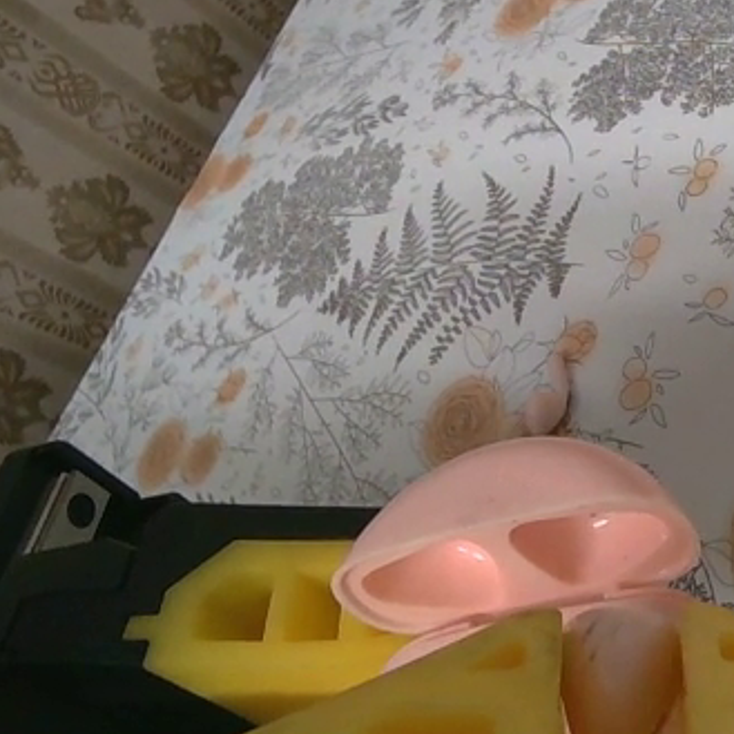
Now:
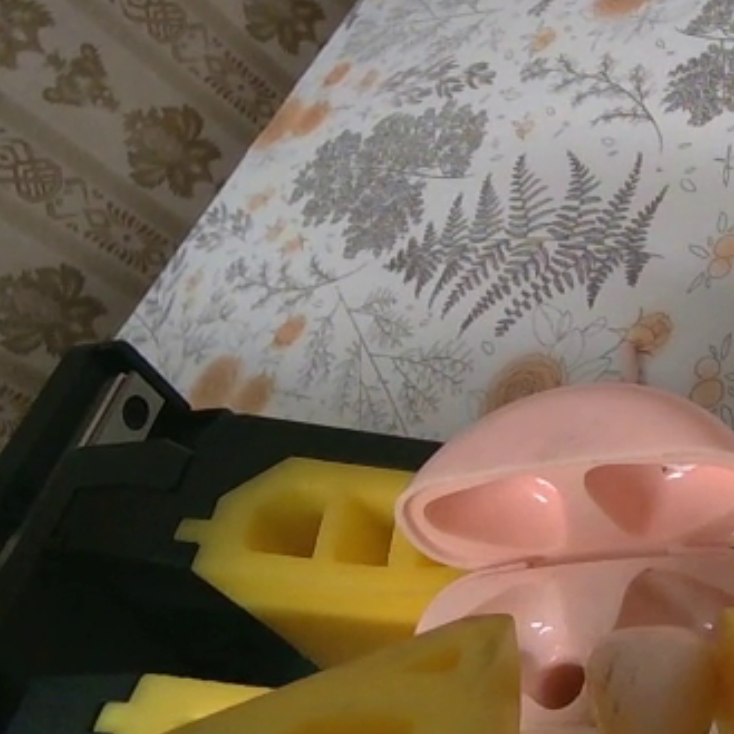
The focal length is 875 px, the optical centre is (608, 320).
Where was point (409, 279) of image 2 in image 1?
[342, 320]
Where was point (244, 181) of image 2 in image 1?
[175, 243]
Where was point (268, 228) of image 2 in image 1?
[202, 287]
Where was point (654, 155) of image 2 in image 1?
[566, 165]
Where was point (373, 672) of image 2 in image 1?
on the gripper
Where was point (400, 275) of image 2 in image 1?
[333, 316]
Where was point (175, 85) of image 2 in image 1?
[95, 156]
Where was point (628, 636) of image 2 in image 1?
moved
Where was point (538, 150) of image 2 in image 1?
[455, 175]
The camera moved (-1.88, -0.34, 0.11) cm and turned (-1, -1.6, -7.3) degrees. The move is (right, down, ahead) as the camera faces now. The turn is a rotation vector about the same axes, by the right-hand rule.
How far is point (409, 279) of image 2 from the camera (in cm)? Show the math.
In image 1: (342, 320)
Lens distortion: small
Without the rotation = (342, 320) rotated by (1, 1.6, 7.3) degrees = (371, 273)
Shift in x = 371 - 409 = -38 px
Pixels from centre = 371 - 608 = -237 px
Depth = (focal length × move right - pixels from centre × move ahead) / shift = (875 × (-1.88) - (-237) × 0.11) / (-38) = (-1645 - (-26.07)) / (-38) = -1618.93 / (-38) = 42.6 cm
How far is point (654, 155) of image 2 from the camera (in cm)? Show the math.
In image 1: (566, 165)
Lens distortion: small
Without the rotation = (566, 165) rotated by (1, 1.6, 7.3) degrees = (611, 147)
Shift in x = 611 - 654 = -43 px
Pixels from centre = 611 - 608 = 3 px
Depth = (focal length × move right - pixels from centre × move ahead) / shift = (875 × (-1.88) - 3 × 0.11) / (-43) = (-1645 - 0.33) / (-43) = -1645.33 / (-43) = 38.3 cm
